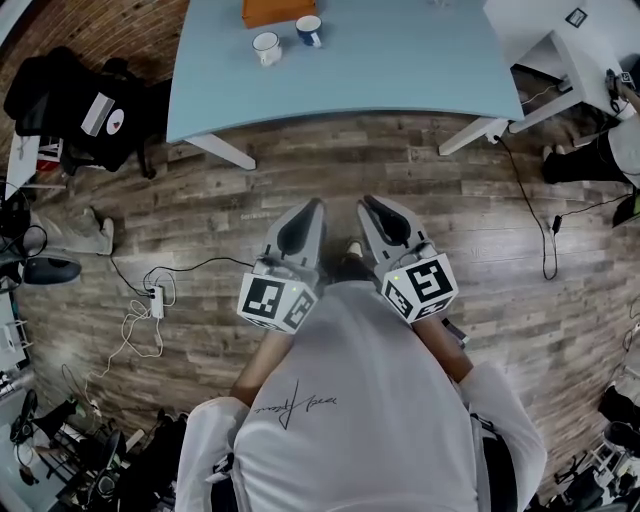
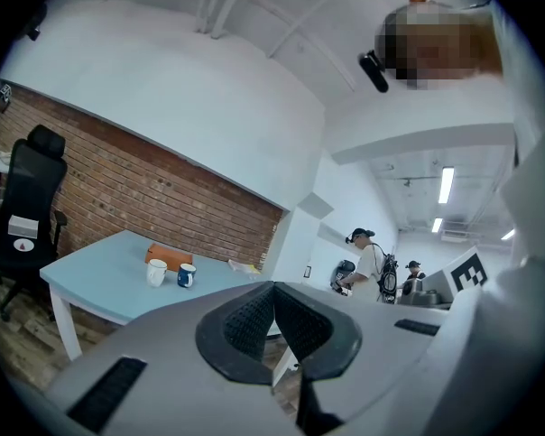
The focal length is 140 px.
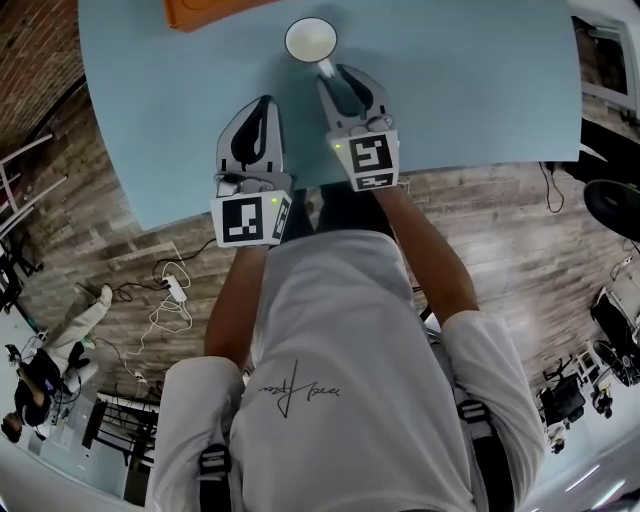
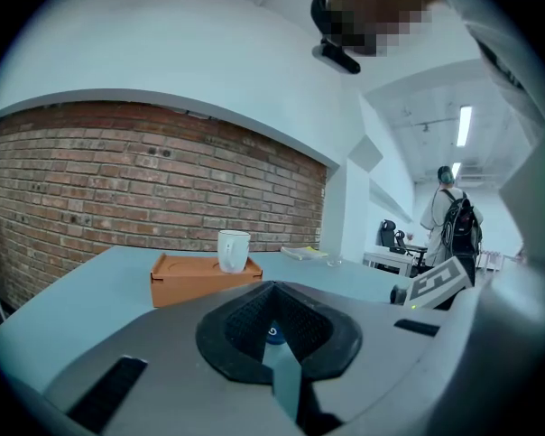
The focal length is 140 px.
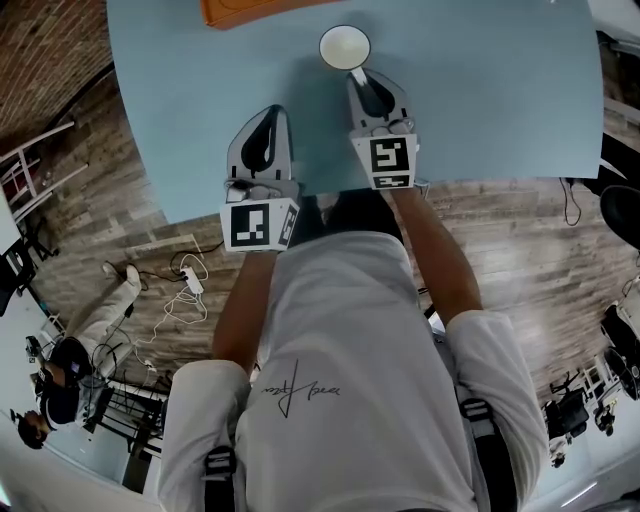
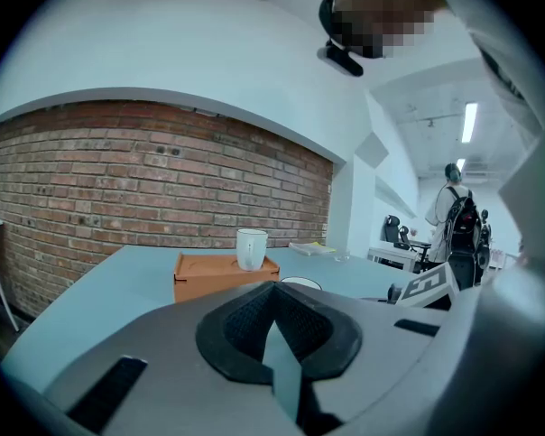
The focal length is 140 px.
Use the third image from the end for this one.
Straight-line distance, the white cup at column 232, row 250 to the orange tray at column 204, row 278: eighty-one millimetres.
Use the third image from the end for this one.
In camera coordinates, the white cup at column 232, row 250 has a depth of two hundred seventy-four millimetres.
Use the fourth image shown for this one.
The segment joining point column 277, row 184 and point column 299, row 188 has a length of one hundred seventy-three millimetres.
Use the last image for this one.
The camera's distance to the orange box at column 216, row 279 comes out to two hundred fifty-four millimetres.
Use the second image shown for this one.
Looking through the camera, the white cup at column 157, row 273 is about four hundred three millimetres away.
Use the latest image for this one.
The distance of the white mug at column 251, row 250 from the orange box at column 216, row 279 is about ninety-five millimetres.
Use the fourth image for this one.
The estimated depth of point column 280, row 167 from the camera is eight hundred nine millimetres.
